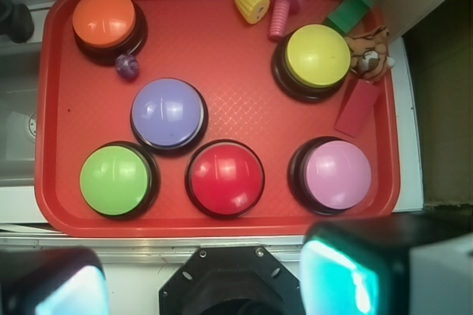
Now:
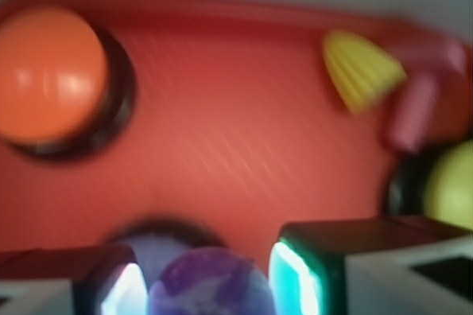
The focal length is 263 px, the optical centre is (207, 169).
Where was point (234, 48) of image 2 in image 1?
[191, 2]
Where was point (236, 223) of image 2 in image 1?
[200, 81]
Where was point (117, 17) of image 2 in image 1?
out of view
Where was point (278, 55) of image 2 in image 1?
[213, 3]
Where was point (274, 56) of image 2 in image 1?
[211, 4]
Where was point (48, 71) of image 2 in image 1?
[110, 14]
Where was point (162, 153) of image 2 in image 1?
[162, 53]
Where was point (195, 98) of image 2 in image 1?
[175, 27]
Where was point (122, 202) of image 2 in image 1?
[145, 78]
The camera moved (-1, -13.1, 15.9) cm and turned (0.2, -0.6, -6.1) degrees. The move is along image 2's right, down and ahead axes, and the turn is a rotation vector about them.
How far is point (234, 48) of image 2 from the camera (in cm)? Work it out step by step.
Match in image 1: (191, 2)
Lens distortion: too large to triangulate
Estimated depth ≈ 15.5 cm
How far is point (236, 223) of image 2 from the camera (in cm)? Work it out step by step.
Match in image 1: (200, 81)
Lens distortion: small
Without the rotation = (200, 81) rotated by (-0.2, 0.6, 6.1) degrees = (212, 82)
Disparity in y = 82 - 223 = -141 px
Pixels from centre = 82 - 169 = -87 px
Depth = (focal length * move down - pixels from centre * move ahead) / disparity = (263 * (-13.1) - (-87) * 15.9) / (-141) = (-3445.3 - (-1383.3)) / (-141) = -2062 / (-141) = 14.6 cm
